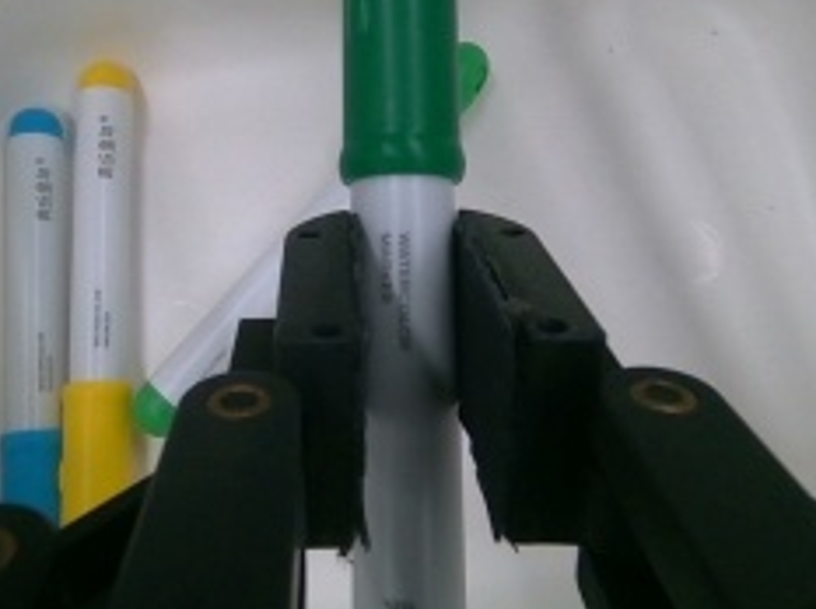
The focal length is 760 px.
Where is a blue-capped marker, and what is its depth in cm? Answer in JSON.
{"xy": [36, 208], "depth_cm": 20.0}
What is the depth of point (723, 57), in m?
0.215
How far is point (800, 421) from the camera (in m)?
0.195
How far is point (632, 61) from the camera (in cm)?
21.9
